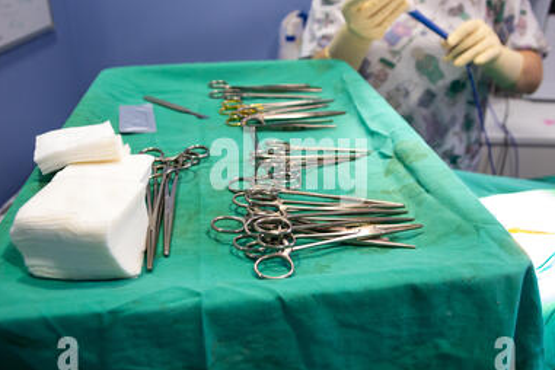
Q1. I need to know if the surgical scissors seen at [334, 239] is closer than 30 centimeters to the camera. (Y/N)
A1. N

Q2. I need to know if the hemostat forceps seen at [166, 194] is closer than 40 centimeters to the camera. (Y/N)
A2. N

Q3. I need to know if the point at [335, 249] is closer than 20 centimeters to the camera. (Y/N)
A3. N

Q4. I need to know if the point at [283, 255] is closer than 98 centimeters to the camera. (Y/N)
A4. Y

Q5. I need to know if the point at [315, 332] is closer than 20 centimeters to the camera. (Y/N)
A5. N

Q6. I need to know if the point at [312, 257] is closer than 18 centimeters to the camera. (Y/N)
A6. N

